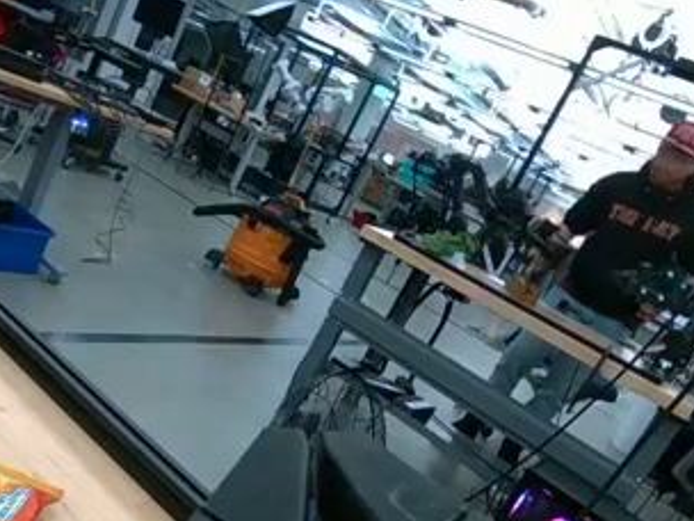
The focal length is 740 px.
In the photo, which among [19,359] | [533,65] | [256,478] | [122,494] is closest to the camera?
[256,478]

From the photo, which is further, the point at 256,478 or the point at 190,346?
the point at 190,346

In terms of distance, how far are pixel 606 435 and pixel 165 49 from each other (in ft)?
11.18

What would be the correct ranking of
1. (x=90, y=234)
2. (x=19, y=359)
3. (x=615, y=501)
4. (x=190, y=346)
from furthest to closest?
(x=90, y=234)
(x=190, y=346)
(x=615, y=501)
(x=19, y=359)

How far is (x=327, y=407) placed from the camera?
2707mm

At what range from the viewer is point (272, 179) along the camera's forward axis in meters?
4.71

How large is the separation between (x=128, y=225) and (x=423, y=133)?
183.7 centimetres

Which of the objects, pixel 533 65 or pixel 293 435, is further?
pixel 533 65

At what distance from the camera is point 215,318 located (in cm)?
347.6

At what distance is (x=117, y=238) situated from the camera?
384.9 cm

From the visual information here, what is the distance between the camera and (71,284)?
2.99 m

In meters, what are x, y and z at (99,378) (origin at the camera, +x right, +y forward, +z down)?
(-0.827, 2.343, 0.390)

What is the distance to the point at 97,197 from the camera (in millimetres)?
4221

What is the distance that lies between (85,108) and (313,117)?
82.75 inches

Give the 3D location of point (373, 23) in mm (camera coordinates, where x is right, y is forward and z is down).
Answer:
(131, 4612, -1412)

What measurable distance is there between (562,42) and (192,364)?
2.80m

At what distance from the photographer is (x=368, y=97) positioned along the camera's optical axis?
14.826 feet

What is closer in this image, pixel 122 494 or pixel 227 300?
pixel 122 494

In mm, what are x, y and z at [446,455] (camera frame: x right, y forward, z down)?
(357, 2766, 727)

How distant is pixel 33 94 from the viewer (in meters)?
2.57

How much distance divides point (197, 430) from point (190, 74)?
279.8cm

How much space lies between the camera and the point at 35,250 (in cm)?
282.2

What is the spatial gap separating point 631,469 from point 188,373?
1521 millimetres
